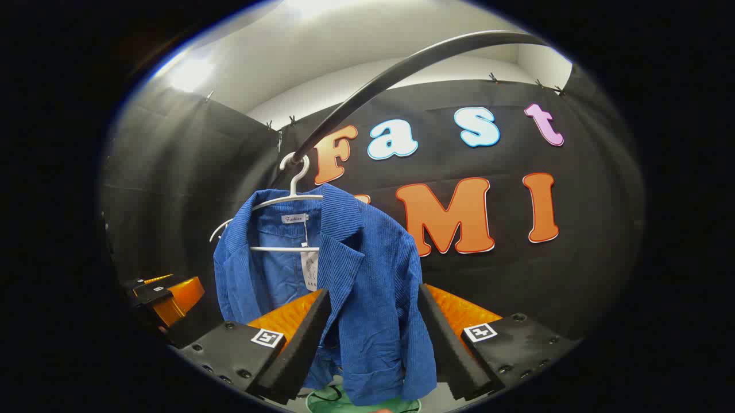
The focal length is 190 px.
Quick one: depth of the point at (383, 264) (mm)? The camera is 275 millimetres from the point at (383, 264).
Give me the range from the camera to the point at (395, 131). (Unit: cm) That's 81.4 centimetres.
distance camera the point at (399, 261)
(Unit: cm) Looks like 27.4 centimetres.
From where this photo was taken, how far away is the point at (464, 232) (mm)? About 619 millimetres from the camera.
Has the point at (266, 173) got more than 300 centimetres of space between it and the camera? No
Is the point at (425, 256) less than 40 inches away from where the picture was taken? Yes
